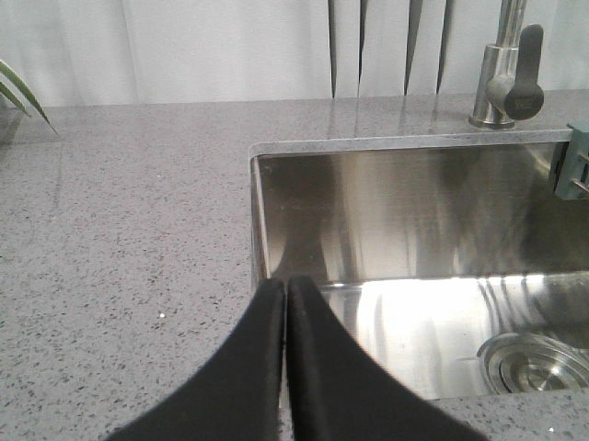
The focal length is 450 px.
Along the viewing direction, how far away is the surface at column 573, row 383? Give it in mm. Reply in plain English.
The range from the camera to the surface at column 573, row 383 is 467 millimetres.
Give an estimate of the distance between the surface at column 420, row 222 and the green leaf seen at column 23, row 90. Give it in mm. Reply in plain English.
The 3D distance between the surface at column 420, row 222 and the green leaf seen at column 23, row 90 comes to 462 millimetres.
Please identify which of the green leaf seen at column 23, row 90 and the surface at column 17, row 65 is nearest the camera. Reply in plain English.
Of the green leaf seen at column 23, row 90 and the surface at column 17, row 65, the lower depth value goes to the green leaf seen at column 23, row 90.
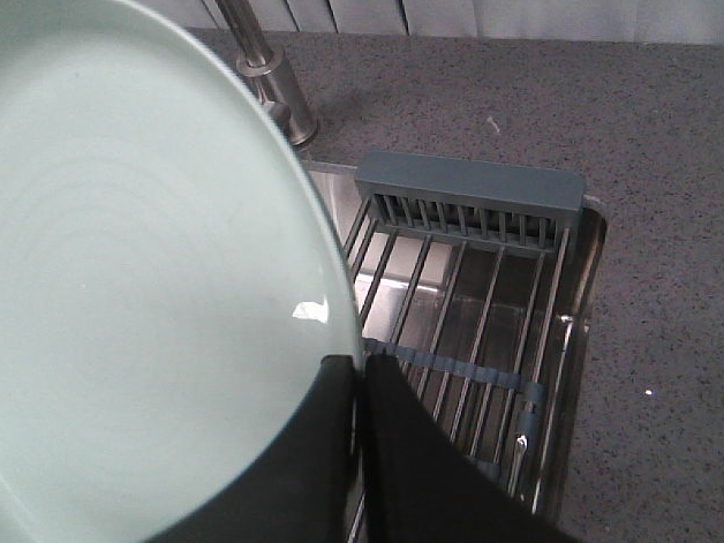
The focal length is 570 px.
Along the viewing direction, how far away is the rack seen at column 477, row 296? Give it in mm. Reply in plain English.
The range from the camera to the rack seen at column 477, row 296 is 489 millimetres.
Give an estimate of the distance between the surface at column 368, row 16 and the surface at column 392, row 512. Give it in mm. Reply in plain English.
The 3D distance between the surface at column 368, row 16 and the surface at column 392, row 512 comes to 582 millimetres.
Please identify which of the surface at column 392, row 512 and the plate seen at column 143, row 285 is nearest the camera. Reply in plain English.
Of the surface at column 392, row 512 and the plate seen at column 143, row 285, the lower depth value goes to the surface at column 392, row 512.
